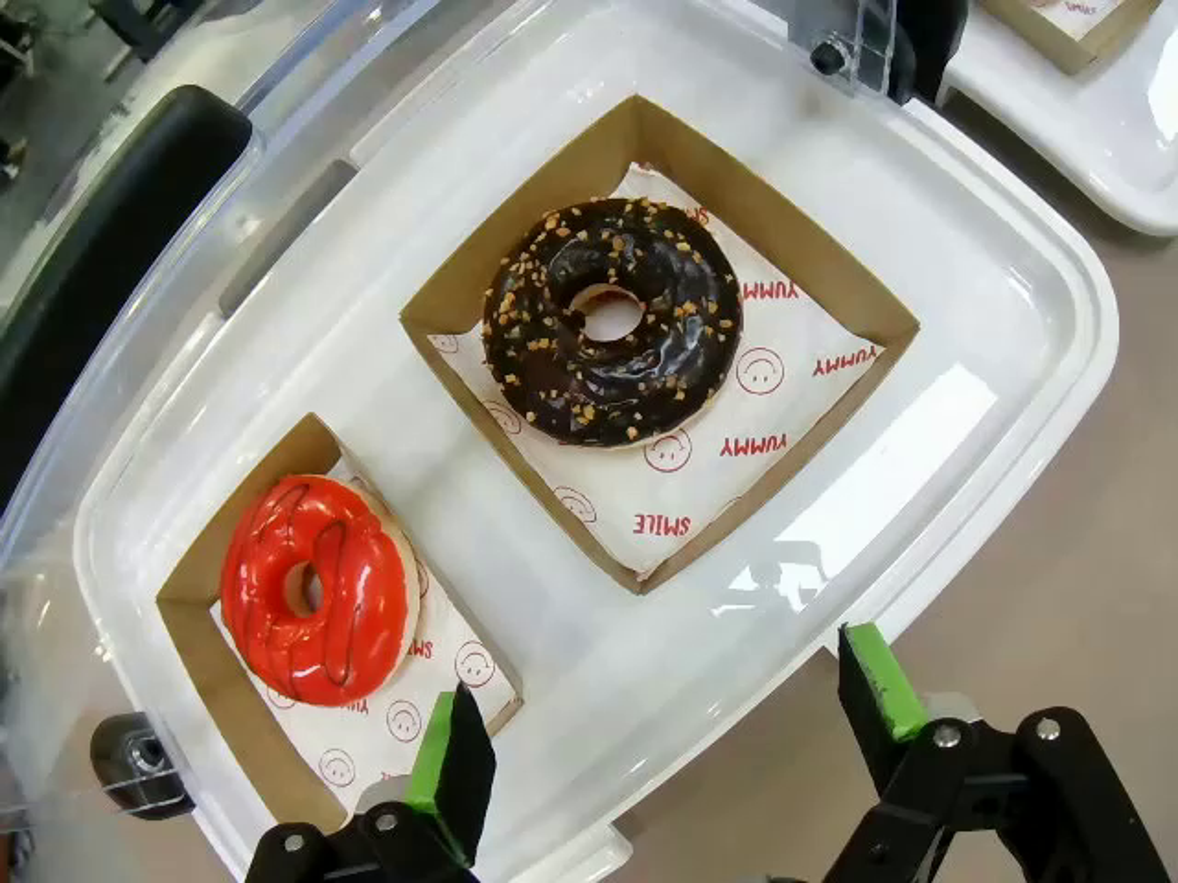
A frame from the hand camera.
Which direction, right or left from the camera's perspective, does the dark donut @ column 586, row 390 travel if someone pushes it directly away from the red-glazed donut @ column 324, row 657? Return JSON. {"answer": "right"}
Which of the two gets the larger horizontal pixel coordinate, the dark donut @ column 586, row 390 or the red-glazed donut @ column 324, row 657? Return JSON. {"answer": "the dark donut"}
